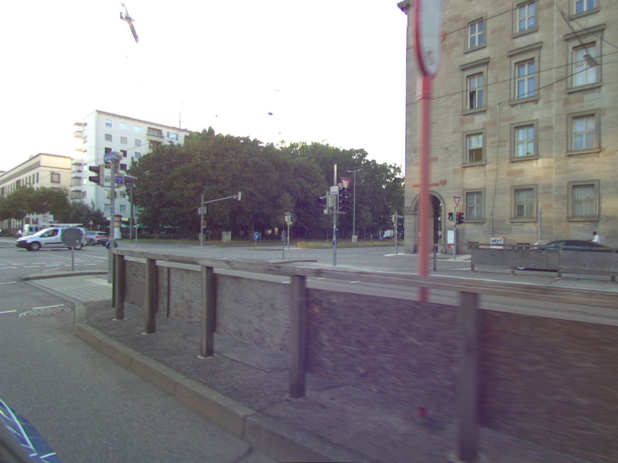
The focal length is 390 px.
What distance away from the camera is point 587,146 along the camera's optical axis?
23382mm

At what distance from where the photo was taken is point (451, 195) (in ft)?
95.3

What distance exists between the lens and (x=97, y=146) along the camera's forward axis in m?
77.6

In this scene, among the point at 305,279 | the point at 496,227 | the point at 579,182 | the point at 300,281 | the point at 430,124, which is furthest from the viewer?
the point at 496,227

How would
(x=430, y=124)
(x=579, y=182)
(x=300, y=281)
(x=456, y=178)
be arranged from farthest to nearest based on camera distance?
1. (x=456, y=178)
2. (x=579, y=182)
3. (x=300, y=281)
4. (x=430, y=124)

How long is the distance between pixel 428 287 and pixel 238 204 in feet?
147

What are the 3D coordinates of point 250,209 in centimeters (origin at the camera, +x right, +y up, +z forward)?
(-825, 306, 5473)

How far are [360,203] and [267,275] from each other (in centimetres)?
6349

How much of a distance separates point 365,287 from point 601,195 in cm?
1995

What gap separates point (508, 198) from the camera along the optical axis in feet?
85.8

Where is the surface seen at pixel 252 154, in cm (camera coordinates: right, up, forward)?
(-839, 1128, 5800)

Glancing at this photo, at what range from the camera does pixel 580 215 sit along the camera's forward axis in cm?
2344

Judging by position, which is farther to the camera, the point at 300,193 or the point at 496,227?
the point at 300,193

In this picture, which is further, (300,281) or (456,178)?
(456,178)

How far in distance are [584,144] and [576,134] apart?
2.49 ft

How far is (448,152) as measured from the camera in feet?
95.9

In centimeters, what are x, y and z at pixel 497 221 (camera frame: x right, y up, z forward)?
(1324, 71, 2668)

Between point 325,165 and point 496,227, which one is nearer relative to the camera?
point 496,227

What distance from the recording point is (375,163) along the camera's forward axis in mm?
77503

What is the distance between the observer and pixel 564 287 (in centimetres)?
1046

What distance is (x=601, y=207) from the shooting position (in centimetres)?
2244

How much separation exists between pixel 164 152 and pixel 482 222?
42909 mm

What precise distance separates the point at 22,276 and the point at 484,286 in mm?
13543
